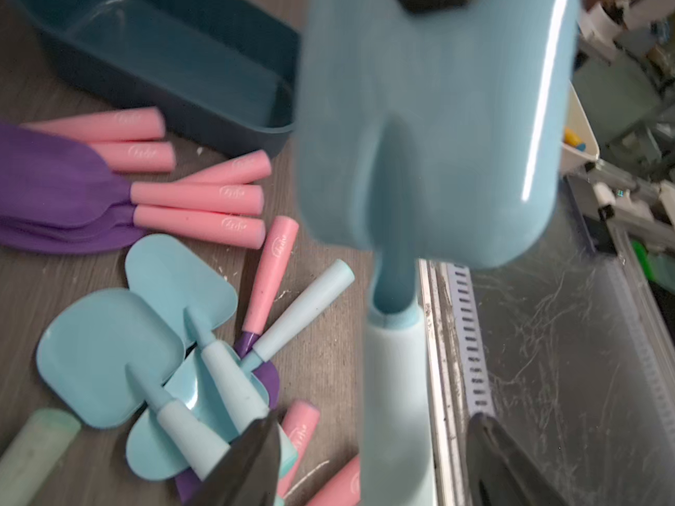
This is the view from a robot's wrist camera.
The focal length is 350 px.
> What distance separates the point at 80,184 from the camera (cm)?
28.5 cm.
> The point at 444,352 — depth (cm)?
38.1 cm.
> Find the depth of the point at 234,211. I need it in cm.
32.0 cm.
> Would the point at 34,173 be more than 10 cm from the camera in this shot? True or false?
True.
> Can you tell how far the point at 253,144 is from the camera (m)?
0.352 m.
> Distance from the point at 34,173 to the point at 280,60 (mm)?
283 mm.
